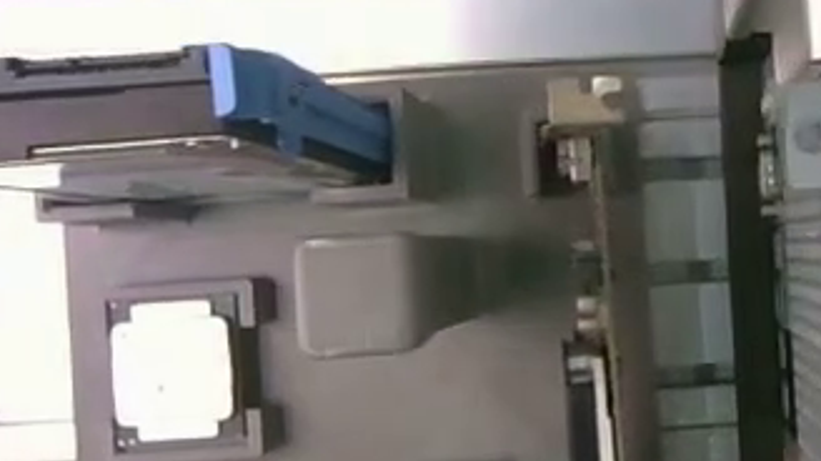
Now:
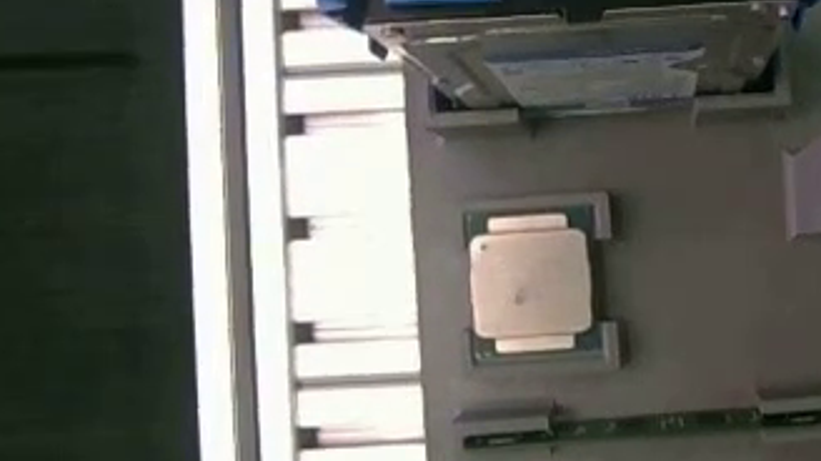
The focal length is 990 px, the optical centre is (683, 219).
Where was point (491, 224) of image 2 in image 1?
[134, 312]
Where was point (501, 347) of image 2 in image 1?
[144, 435]
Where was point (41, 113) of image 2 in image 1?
out of view
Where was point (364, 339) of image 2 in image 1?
[27, 423]
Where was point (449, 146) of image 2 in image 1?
[102, 232]
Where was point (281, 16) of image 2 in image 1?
out of view
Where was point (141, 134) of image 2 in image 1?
hidden
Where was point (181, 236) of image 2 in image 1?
hidden
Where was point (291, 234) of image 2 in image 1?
out of view
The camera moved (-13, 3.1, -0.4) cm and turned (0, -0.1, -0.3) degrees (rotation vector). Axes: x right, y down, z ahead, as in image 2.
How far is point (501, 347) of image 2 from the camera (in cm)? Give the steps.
Same point in image 1: (144, 435)
Lens distortion: small
With the camera's turn undone = (144, 435) rotated by (0, 0.1, 0.3) degrees = (145, 432)
Parallax in x = 145 − 501 = -356 px
Pixels from centre = 145 − 683 = -538 px
Depth = (focal length × move right − pixels from centre × move ahead) ÷ parallax = (990 × (-13) − (-538) × (-0.4)) ÷ (-356) = (-12870 − 215.2) ÷ (-356) = -13085.2 ÷ (-356) = 36.8 cm
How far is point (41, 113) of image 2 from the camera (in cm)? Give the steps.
Same point in image 1: out of view, so can't triangulate
Depth by eye ≈ 121.8 cm
